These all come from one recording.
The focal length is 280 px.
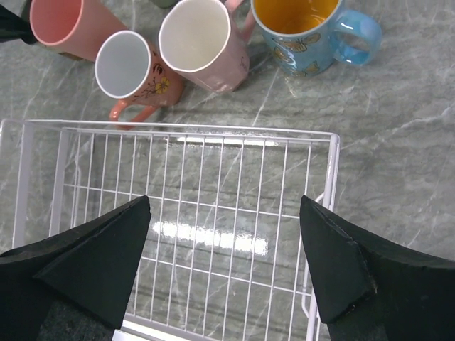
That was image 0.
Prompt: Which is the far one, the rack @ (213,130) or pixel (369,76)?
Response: the rack @ (213,130)

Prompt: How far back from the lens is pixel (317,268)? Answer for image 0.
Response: approx. 115 mm

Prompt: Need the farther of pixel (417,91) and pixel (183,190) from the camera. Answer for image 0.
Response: pixel (183,190)

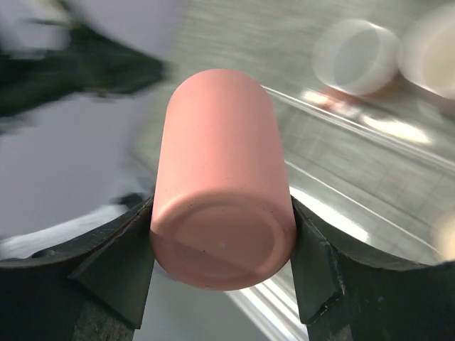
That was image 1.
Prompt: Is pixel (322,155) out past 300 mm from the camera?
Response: yes

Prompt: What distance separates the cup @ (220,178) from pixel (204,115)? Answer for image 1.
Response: approx. 43 mm

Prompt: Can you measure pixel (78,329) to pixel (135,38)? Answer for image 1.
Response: approx. 762 mm

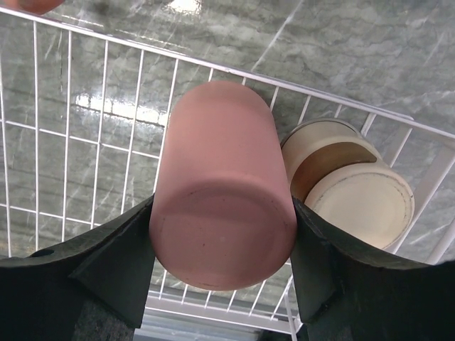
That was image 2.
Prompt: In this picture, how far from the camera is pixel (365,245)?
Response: approx. 84 mm

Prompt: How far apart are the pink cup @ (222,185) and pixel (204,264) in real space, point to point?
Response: approx. 38 mm

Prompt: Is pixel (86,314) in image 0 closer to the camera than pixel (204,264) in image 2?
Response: yes

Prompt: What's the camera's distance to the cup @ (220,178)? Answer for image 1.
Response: approx. 107 mm

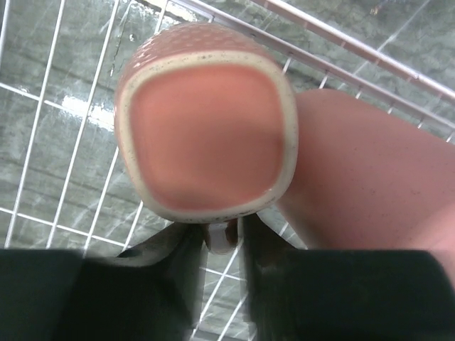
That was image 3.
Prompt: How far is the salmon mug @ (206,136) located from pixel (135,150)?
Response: approx. 21 mm

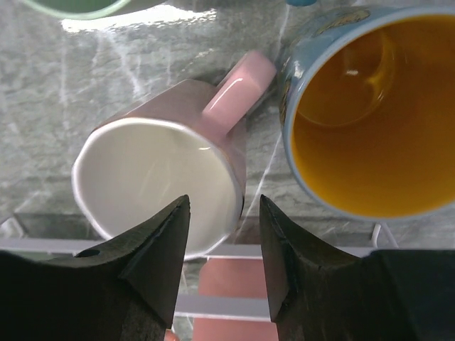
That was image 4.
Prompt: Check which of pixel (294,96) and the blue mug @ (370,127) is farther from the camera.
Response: the blue mug @ (370,127)

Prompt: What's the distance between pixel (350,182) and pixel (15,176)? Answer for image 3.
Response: approx. 262 mm

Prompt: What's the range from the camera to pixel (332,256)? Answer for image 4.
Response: approx. 73 mm

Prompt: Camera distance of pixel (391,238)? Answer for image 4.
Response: approx. 269 mm

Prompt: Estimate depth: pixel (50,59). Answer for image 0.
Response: approx. 513 mm

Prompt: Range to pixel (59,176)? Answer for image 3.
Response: approx. 234 mm

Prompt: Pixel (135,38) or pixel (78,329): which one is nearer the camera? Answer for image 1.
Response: pixel (78,329)

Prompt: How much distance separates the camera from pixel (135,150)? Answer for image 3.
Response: approx. 81 mm

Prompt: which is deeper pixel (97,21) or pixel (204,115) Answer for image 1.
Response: pixel (97,21)

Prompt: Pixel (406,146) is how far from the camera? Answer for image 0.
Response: approx. 321 mm

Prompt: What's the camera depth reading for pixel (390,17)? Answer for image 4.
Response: approx. 86 mm

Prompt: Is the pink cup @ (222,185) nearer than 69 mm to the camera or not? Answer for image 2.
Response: no

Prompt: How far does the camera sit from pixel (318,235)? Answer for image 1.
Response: approx. 92 mm

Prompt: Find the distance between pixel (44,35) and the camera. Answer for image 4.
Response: approx. 210 mm

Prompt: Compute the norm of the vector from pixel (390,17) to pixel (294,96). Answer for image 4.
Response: approx. 37 mm

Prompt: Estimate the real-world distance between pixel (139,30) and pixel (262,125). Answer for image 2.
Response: approx. 162 mm

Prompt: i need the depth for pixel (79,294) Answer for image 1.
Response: approx. 70 mm

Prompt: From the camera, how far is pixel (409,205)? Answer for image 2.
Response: approx. 159 mm

